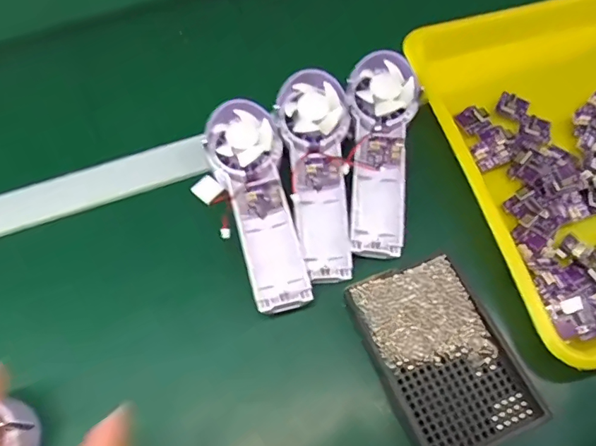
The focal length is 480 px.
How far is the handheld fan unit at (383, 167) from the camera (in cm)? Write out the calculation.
Opposite edges: (383, 49), (383, 259)
Real size ≈ 18.0 cm
Size in the image = 259 - 49 = 210 px
Distance from the camera = focal length × real size / size in the image = 480 × 18.0 / 210 = 41.1 cm
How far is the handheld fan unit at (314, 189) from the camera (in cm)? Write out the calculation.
Opposite edges: (304, 69), (342, 281)
Real size ≈ 18.4 cm
Size in the image = √((342 - 304)² + (281 - 69)²) = 215 px
Distance from the camera = focal length × real size / size in the image = 480 × 18.4 / 215 = 41.1 cm
